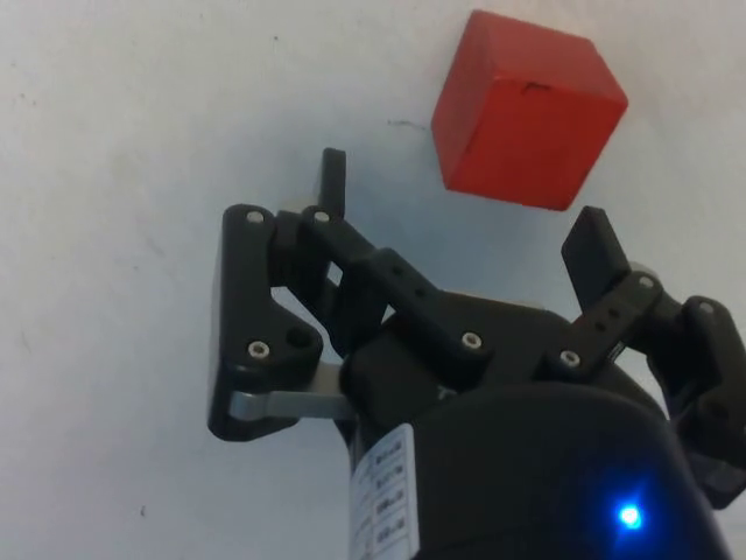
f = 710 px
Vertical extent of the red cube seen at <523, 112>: 5.2 centimeters.
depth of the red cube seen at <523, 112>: 23.8 centimeters.
